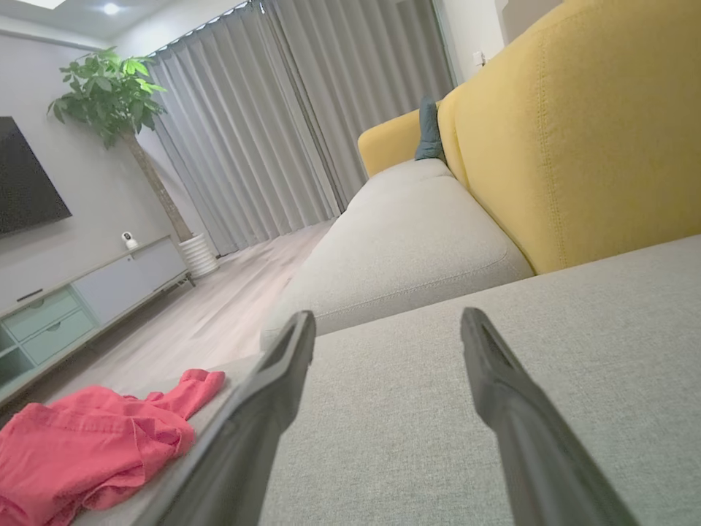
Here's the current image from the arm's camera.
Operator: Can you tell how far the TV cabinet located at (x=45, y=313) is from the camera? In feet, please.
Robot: 7
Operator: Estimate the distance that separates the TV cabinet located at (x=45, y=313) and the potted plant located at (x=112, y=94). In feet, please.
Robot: 6
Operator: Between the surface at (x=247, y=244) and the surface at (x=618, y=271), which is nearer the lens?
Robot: surface at (x=618, y=271)
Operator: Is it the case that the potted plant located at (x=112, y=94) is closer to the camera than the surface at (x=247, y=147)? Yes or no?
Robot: yes
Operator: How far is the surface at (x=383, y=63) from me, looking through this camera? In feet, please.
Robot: 11
